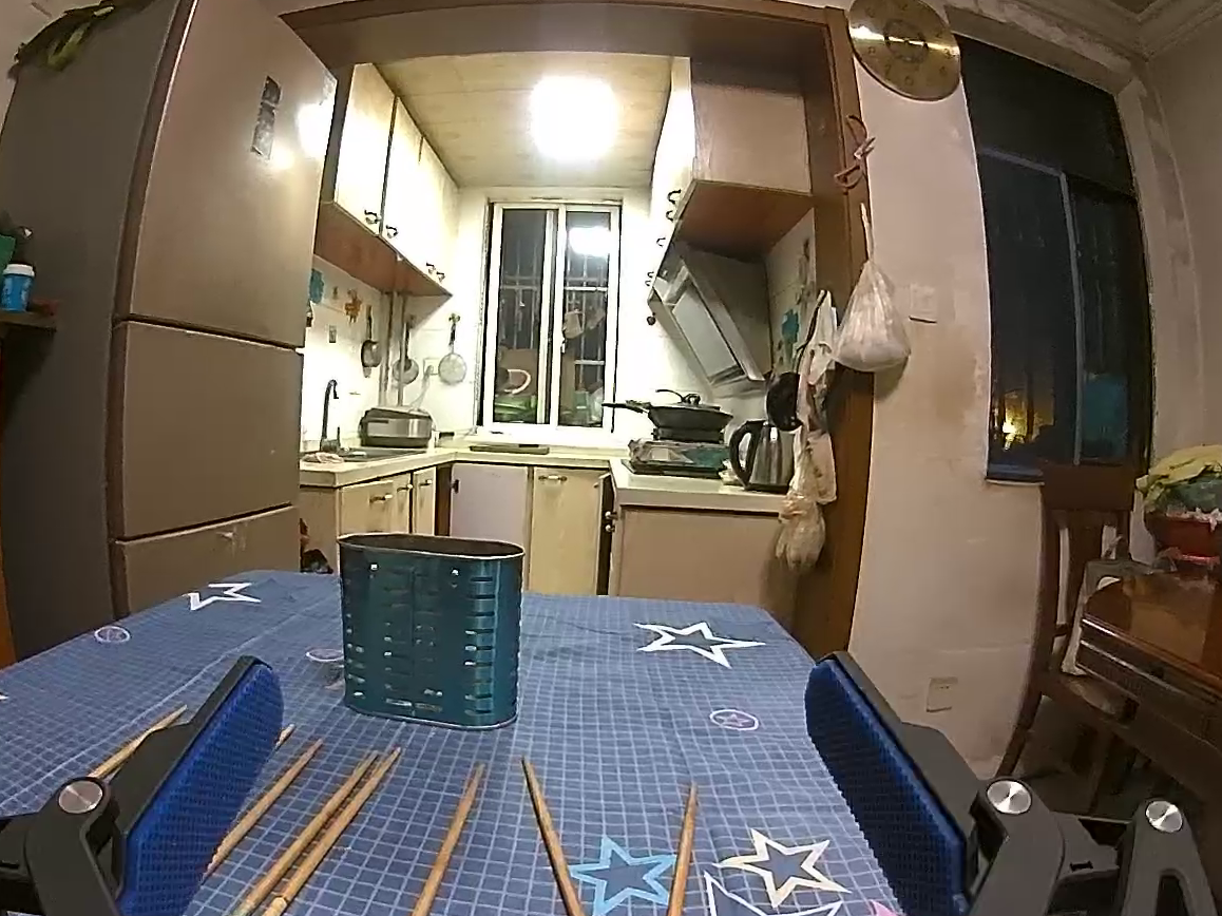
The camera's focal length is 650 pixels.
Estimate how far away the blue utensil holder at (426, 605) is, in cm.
52.4
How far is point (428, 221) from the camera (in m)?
3.054
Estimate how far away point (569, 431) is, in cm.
375.8
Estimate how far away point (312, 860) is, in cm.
28.9
